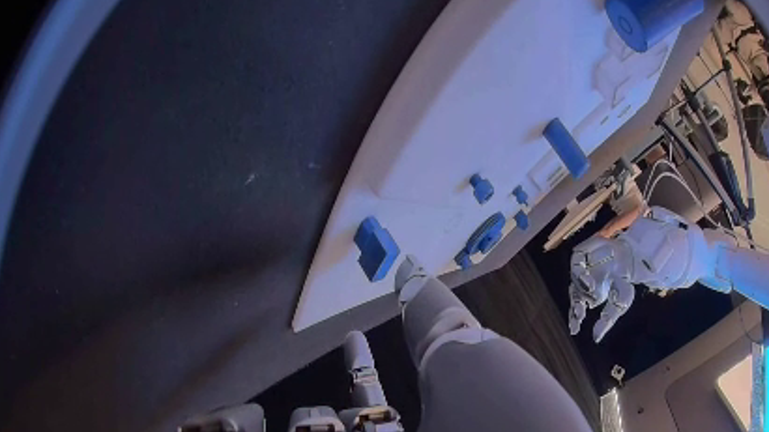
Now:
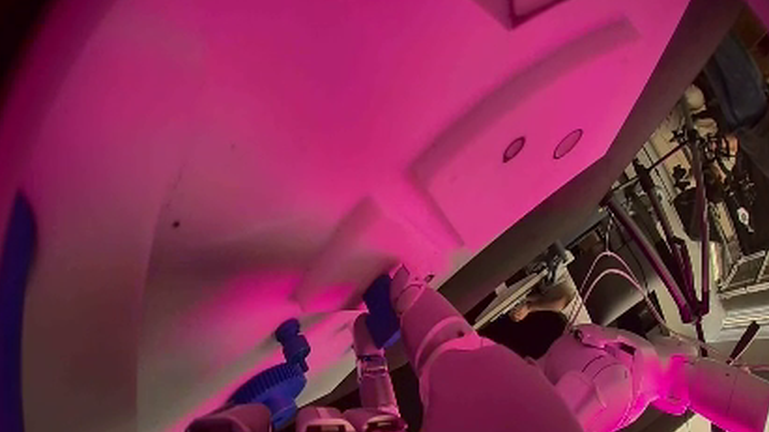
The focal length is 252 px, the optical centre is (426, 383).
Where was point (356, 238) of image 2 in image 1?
[553, 157]
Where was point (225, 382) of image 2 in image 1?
[484, 215]
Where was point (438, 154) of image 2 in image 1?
[579, 130]
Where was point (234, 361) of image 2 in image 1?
[495, 203]
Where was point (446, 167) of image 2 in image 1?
[581, 134]
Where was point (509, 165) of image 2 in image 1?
[599, 128]
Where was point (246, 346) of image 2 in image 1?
[502, 196]
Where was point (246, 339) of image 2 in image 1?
[505, 192]
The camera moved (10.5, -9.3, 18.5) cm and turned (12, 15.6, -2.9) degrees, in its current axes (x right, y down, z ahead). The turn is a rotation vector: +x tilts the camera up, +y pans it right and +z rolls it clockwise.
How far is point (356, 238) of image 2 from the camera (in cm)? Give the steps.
In image 1: (553, 157)
Lens distortion: too large to triangulate
Depth by eye ≈ 8.9 cm
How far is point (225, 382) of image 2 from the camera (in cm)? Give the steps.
In image 1: (484, 215)
Lens distortion: too large to triangulate
Depth by eye ≈ 11.1 cm
